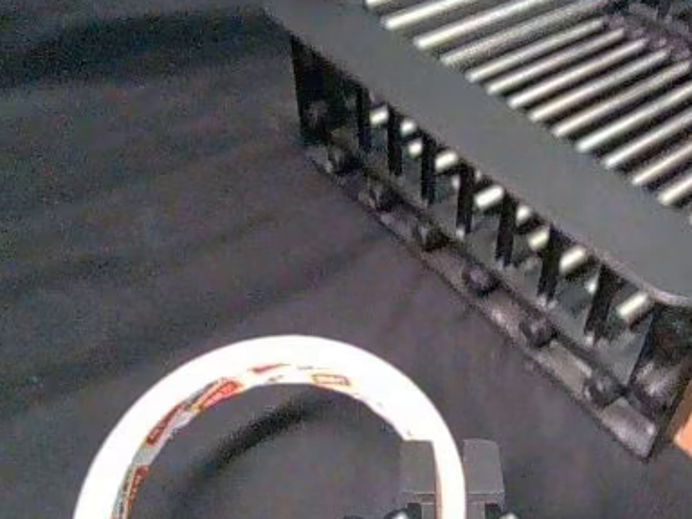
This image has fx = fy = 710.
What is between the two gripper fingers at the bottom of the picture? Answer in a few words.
The white ring's edge

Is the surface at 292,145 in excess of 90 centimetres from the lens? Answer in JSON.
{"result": false}

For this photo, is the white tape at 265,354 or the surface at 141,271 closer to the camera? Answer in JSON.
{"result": "white tape at 265,354"}

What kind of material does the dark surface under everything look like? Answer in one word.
Fabric

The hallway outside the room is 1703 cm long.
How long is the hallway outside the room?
The hallway is 1703 cm long.

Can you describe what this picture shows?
A gripper holds the edge of a white ring with red markings inside it, near a black frame with rows of shiny metal rollers, all over a dark cloth.

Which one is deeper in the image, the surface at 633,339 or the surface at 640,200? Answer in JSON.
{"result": "surface at 633,339"}

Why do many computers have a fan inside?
The fan moves air through the computer to keep its parts from overheating.

